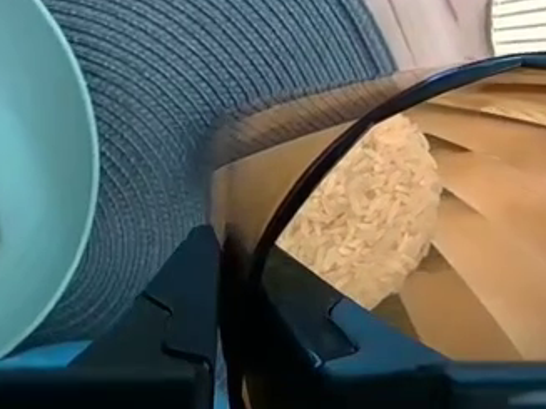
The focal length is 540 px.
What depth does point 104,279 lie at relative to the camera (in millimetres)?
250

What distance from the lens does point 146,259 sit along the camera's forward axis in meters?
0.253

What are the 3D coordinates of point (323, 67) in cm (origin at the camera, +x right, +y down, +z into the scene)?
(2.2, -6.2, 25.2)

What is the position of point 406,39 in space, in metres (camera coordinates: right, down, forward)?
(0.061, -0.076, 0.260)

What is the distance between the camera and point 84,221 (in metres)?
0.208

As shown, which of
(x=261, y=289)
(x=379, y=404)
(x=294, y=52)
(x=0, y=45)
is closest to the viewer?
(x=379, y=404)

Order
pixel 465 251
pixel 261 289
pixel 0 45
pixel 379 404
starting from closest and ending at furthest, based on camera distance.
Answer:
pixel 379 404 → pixel 261 289 → pixel 465 251 → pixel 0 45

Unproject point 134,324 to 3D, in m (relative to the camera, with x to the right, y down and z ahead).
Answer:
(-0.017, 0.015, 0.067)

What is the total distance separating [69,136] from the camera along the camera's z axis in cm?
20.9

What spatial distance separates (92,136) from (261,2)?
0.097 meters

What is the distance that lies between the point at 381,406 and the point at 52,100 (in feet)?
0.639

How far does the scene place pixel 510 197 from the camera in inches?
5.95

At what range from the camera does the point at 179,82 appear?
238mm

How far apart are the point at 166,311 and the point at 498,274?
105 millimetres

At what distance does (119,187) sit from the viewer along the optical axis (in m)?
0.241

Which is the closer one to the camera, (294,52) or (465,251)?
(465,251)

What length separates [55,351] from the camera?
23.3 centimetres

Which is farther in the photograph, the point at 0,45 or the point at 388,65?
the point at 388,65

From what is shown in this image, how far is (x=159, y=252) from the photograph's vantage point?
253 mm

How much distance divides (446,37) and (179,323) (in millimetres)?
236

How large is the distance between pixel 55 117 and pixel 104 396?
0.648ft

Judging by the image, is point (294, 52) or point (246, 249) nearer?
point (246, 249)

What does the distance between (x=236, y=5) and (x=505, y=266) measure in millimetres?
153
